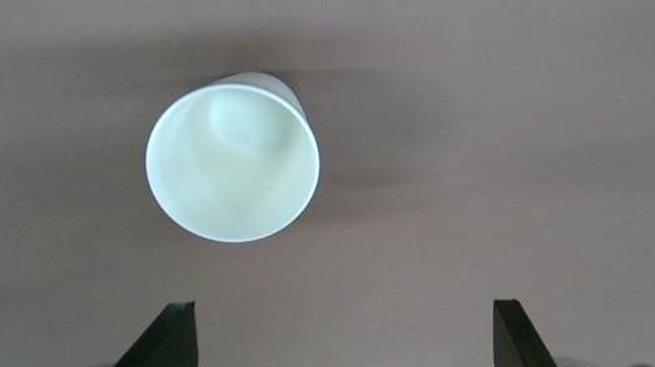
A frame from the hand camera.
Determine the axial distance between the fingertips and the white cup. 0.136 meters.
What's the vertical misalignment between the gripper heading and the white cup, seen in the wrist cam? 0.030 meters up.
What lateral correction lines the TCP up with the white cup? 0.073 meters to the left.
